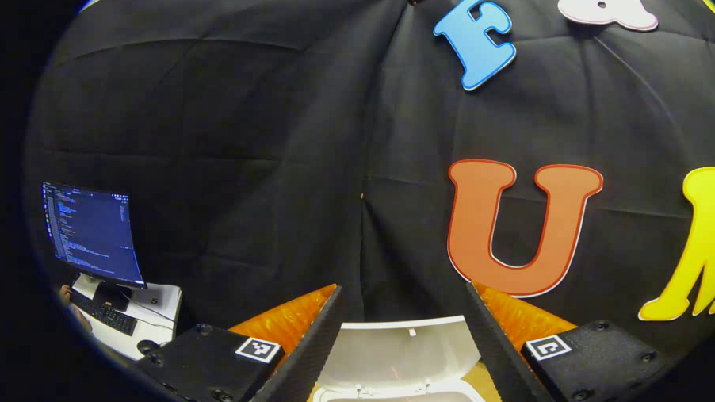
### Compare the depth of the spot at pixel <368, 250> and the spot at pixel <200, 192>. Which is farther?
spot at pixel <368, 250>

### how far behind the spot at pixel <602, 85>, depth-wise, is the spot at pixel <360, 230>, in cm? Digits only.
51.9

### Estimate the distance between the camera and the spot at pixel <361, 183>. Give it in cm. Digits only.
72.0

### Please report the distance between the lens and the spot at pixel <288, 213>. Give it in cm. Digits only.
66.8

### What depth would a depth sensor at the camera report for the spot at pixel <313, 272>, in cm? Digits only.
70.6

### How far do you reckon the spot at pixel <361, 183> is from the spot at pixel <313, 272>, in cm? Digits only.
32.4

